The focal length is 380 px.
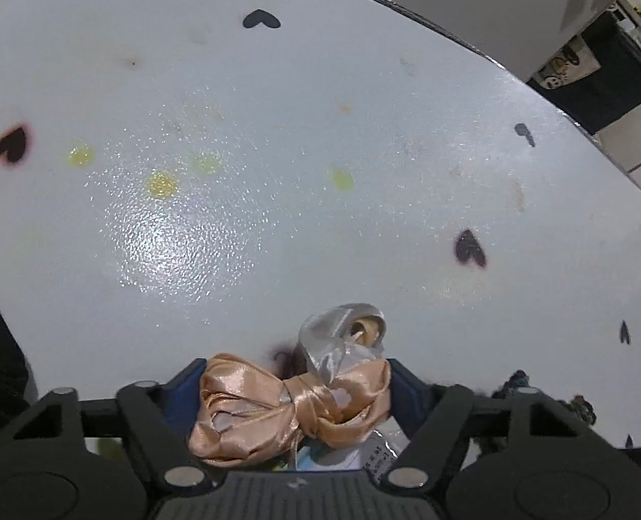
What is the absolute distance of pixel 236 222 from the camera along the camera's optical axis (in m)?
0.188

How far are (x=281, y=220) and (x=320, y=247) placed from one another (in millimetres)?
25

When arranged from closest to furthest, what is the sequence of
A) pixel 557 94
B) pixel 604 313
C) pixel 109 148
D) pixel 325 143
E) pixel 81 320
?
1. pixel 81 320
2. pixel 109 148
3. pixel 325 143
4. pixel 604 313
5. pixel 557 94

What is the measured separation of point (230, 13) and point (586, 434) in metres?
0.316

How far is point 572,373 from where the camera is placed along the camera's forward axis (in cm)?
24.4

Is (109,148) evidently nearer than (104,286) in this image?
No

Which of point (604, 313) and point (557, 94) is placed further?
point (557, 94)

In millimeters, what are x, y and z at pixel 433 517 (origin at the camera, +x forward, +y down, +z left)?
(49, 41, -19)

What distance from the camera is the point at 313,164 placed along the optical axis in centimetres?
21.6

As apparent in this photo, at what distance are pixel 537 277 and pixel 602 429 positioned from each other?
16.1 centimetres

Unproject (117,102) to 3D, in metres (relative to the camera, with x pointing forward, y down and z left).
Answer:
(0.186, -0.095, 0.117)

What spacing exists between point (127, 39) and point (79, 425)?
247 mm

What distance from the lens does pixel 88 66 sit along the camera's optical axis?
187mm

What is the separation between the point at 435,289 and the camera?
0.218 metres

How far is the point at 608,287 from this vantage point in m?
0.299

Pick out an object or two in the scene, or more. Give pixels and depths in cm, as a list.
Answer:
- pale table (297, 121): 22.3 cm
- peach satin scrunchie (287, 411): 12.7 cm

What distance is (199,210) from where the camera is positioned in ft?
0.601

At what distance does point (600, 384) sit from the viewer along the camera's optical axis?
0.255m
